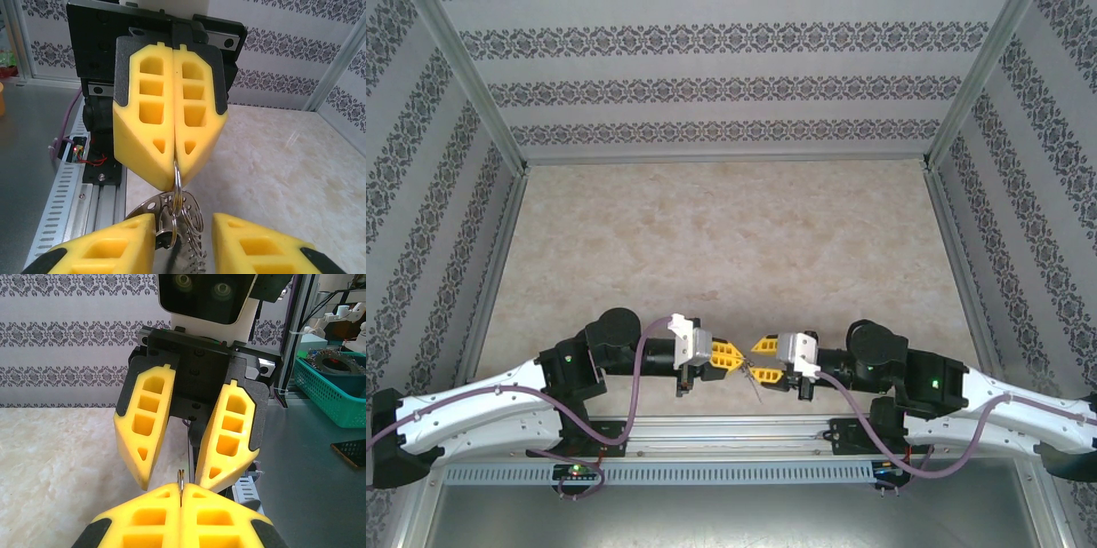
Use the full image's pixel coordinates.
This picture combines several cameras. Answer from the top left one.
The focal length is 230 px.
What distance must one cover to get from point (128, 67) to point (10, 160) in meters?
0.454

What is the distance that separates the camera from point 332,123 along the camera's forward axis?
0.829 meters

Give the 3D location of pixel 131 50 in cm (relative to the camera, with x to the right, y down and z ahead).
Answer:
(-2.4, -4.1, 10.3)

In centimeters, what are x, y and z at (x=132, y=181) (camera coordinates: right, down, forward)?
(-10.0, 8.4, 44.3)

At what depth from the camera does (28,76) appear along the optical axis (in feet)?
2.134

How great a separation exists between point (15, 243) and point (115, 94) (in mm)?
355

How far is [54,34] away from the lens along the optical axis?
612 mm

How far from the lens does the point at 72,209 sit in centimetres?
37.6

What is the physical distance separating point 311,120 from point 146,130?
0.867m

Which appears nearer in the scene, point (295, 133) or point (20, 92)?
point (20, 92)

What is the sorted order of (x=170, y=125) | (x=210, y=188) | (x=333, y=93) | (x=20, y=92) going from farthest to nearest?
1. (x=333, y=93)
2. (x=20, y=92)
3. (x=210, y=188)
4. (x=170, y=125)

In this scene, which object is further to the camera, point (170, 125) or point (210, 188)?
point (210, 188)

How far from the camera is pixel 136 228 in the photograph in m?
0.077

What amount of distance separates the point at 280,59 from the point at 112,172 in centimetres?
67.3

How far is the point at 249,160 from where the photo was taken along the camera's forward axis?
56.3 cm

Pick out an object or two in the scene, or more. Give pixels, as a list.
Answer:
- thin metal keyring [177, 174]
- holed metal plate [142, 209]

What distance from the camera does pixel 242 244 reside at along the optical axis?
0.070m

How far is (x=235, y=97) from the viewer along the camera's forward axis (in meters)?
0.850
